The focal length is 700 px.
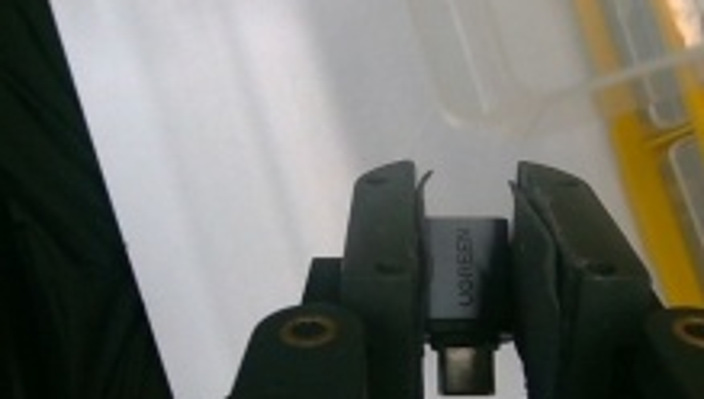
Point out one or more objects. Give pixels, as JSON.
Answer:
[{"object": "small dark adapter", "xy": [467, 284]}]

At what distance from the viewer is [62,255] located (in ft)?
1.608

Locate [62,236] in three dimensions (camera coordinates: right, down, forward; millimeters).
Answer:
(-195, 25, 491)

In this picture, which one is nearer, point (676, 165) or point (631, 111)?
point (676, 165)

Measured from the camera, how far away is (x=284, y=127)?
0.417 metres

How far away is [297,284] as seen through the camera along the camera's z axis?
41.1cm

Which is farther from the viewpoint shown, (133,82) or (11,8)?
(11,8)

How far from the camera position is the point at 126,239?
423 millimetres

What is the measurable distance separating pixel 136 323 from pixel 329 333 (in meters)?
0.464

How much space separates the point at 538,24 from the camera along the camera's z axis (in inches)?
15.82

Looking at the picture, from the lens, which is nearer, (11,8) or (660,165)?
(660,165)

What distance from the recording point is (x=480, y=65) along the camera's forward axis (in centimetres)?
40.5

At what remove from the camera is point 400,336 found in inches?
3.04

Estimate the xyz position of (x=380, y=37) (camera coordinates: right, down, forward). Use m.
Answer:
(0.018, -0.096, 0.413)

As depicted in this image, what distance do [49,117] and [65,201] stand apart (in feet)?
0.187

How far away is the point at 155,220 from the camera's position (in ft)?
1.386

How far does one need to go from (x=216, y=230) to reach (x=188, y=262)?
0.025m
